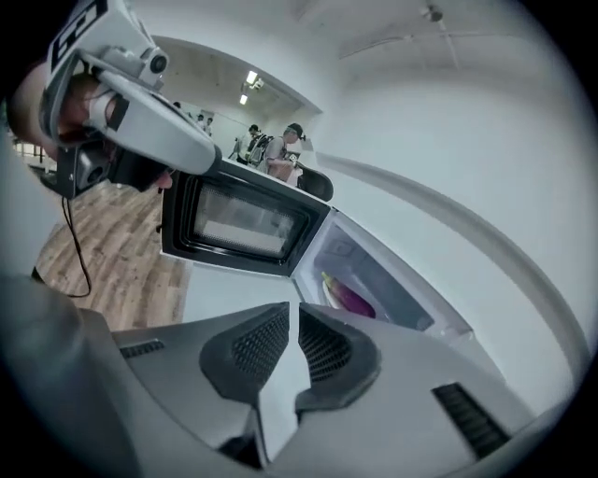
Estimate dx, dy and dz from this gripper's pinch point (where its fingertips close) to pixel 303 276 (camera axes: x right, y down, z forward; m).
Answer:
(0.025, 0.068, 0.288)

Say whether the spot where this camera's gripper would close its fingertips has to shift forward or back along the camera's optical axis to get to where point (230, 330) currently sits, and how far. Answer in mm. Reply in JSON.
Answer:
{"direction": "back", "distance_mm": 49}

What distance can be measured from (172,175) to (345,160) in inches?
73.47

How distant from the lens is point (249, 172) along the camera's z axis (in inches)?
9.30

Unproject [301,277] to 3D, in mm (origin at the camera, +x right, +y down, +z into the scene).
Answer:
(13, 124, 394)

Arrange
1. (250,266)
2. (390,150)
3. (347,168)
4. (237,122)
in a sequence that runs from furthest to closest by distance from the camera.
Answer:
(237,122) → (347,168) → (390,150) → (250,266)

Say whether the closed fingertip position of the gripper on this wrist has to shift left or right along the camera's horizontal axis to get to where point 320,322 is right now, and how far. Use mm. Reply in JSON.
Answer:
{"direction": "right", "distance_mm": 21}

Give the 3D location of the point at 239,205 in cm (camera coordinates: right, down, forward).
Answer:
(-11.7, -5.9, 27.6)

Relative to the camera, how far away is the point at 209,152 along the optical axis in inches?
3.02

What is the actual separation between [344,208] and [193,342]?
176.9 centimetres

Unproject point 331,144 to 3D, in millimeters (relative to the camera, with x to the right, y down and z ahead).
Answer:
(514, -1349, 1868)

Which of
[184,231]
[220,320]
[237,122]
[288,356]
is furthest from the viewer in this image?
[237,122]

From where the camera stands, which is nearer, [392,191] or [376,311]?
[376,311]

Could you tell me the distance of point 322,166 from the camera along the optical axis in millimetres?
2130

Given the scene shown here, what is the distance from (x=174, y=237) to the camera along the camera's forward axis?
252 mm

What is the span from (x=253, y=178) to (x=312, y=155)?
2308 mm

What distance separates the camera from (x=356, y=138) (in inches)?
58.80

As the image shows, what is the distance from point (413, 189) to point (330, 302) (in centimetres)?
131.3

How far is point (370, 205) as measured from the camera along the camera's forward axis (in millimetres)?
1379

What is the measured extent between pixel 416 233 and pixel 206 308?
4.590 ft

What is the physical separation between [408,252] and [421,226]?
245 mm

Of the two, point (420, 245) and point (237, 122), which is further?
point (237, 122)

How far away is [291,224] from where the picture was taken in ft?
1.115

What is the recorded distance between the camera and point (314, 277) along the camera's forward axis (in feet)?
1.359

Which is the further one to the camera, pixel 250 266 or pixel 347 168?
pixel 347 168

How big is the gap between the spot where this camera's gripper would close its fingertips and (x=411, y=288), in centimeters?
18.5

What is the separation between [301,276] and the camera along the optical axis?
39.4cm
